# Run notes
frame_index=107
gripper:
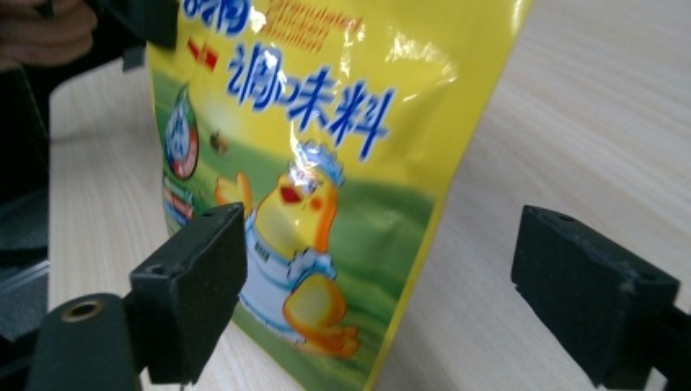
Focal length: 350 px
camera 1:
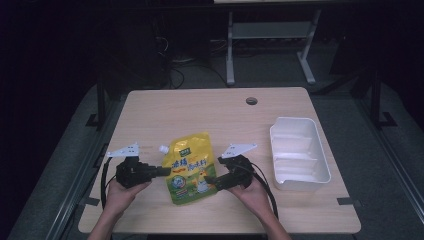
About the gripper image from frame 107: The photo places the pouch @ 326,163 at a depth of 4.3 inches.
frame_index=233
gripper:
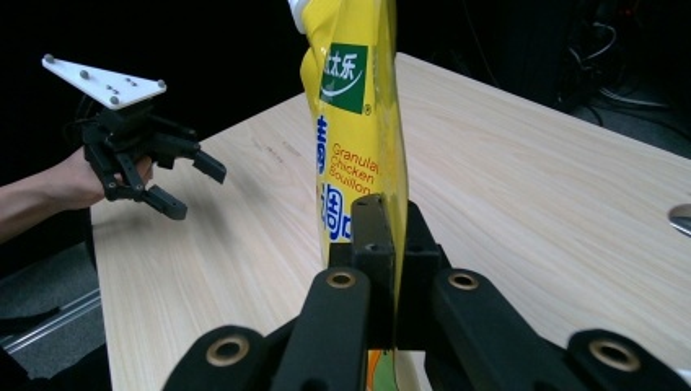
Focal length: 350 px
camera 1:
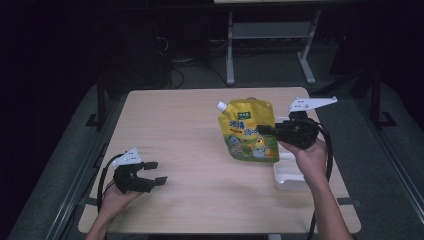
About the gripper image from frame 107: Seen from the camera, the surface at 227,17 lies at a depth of 4.8 inches.
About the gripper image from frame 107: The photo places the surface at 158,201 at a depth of 9.3 inches.
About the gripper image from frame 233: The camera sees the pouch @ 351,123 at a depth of 4.9 inches.
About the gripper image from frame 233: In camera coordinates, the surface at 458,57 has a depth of 58.5 inches.
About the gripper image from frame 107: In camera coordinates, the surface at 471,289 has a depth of 6.4 inches.
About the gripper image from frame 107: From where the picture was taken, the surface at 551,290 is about 3.2 inches away.
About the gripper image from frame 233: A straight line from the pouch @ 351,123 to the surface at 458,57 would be 61.0 inches long.
